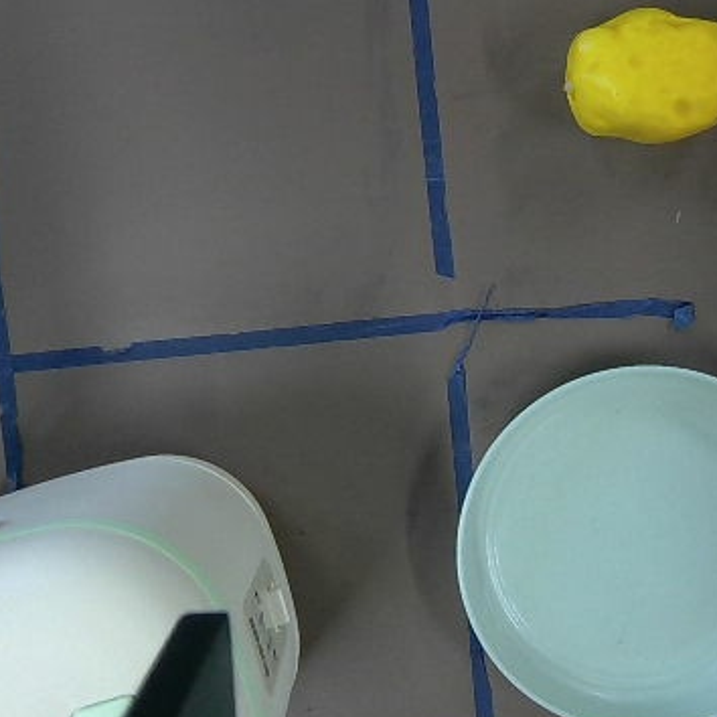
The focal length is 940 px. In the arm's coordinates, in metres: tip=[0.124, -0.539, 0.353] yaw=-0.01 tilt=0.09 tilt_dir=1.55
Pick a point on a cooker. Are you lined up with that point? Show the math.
Cooker: at (35, 614)
Where the gripper would land: (466, 390)
Offset right in the image ≈ -0.160 m
Offset up in the image ≈ -0.058 m
Image right, in the arm's axes = (cos(yaw), sin(yaw)) = (cos(-0.01), sin(-0.01)) = (1.000, -0.010)
Image up, in the arm's axes = (-sin(yaw), cos(yaw)) = (0.010, 1.000)
Move = offset right · image right + offset up · image up = -0.160 · (1.000, -0.010) + (-0.058) · (0.010, 1.000) = (-0.161, -0.056) m
Goal = tip + move = (0.124, -0.539) + (-0.161, -0.056) = (-0.037, -0.595) m
Length of the move = √((-0.161)² + (-0.056)²) = 0.170 m
Lined up (within 0.02 m)? 0.170 ≥ 0.02, so no
